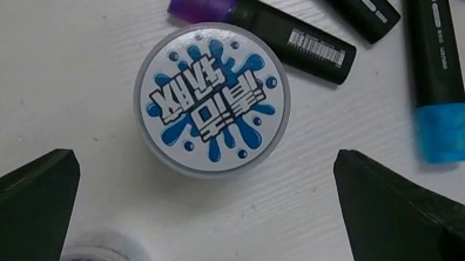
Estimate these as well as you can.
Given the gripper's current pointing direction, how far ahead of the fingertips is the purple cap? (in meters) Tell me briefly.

0.117 metres or so.

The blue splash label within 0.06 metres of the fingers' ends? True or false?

true

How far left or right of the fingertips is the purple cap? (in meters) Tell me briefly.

Should be 0.006 metres left.

